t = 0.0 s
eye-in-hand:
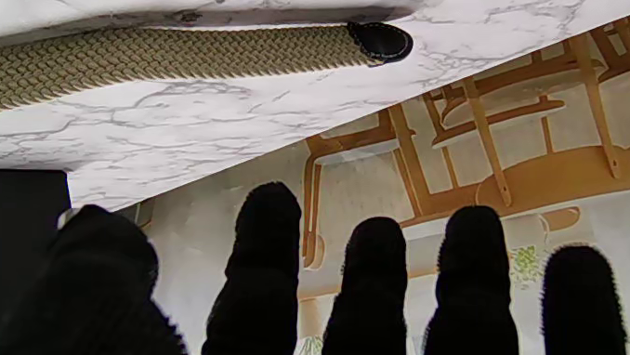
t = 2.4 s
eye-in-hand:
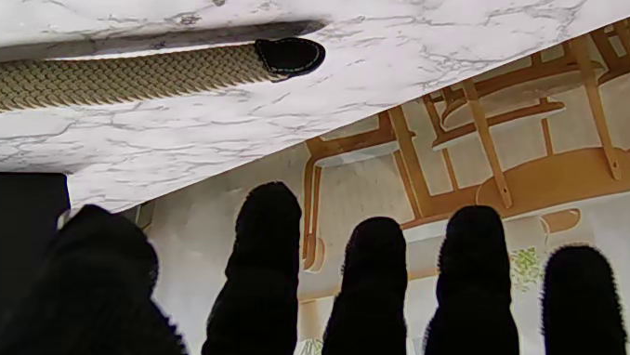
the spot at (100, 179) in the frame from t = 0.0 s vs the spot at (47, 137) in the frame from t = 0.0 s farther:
The spot at (100, 179) in the frame from t = 0.0 s
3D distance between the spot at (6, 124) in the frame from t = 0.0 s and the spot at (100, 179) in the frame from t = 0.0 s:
219 mm
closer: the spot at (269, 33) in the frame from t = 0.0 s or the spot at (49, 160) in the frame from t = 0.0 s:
The spot at (269, 33) in the frame from t = 0.0 s
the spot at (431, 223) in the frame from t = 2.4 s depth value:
614 mm
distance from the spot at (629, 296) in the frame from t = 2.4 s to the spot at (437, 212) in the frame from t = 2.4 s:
222 mm
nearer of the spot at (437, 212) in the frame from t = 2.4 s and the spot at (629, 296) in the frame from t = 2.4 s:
The spot at (629, 296) in the frame from t = 2.4 s
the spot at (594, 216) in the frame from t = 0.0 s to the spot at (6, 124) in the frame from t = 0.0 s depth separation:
196 mm
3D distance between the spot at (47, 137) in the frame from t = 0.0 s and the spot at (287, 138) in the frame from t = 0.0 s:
231 mm
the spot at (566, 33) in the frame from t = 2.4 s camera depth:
374 mm
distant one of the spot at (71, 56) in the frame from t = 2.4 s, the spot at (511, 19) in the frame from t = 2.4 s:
The spot at (511, 19) in the frame from t = 2.4 s
